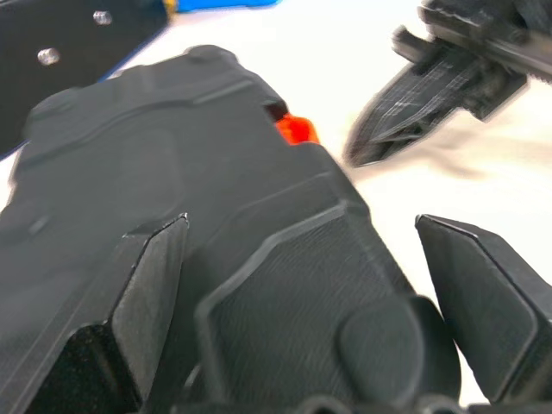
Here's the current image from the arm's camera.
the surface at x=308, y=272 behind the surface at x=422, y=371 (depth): 2 centimeters
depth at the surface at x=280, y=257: 10 centimeters
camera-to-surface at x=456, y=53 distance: 15 centimeters
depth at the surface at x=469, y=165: 18 centimeters
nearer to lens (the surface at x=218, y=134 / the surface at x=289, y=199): The surface at x=289, y=199
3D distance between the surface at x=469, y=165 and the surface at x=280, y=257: 13 centimeters
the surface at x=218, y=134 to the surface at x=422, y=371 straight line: 11 centimeters
